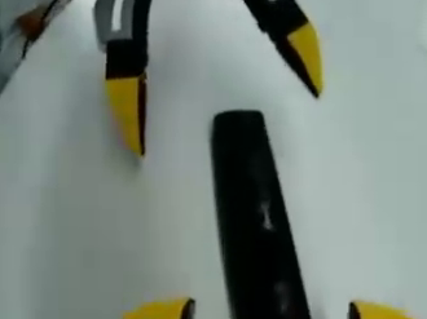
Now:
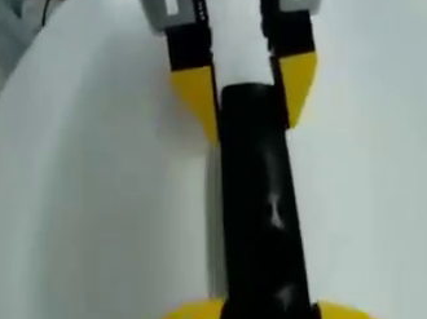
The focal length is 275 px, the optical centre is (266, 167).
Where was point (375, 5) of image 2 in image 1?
[343, 16]
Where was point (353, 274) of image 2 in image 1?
[348, 271]
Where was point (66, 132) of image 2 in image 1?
[52, 158]
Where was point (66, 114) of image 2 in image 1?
[51, 141]
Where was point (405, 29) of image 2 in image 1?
[374, 34]
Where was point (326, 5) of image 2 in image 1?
hidden
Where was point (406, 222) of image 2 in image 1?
[395, 216]
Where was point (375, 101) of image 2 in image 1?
[351, 105]
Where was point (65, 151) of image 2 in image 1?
[52, 177]
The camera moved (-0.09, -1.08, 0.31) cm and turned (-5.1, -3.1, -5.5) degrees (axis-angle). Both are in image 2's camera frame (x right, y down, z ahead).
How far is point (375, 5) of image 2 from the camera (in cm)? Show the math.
In image 1: (343, 16)
Lens distortion: too large to triangulate
Estimated depth: about 30.5 cm
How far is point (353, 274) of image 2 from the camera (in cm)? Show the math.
In image 1: (348, 271)
Lens distortion: too large to triangulate
Estimated depth: about 15.2 cm
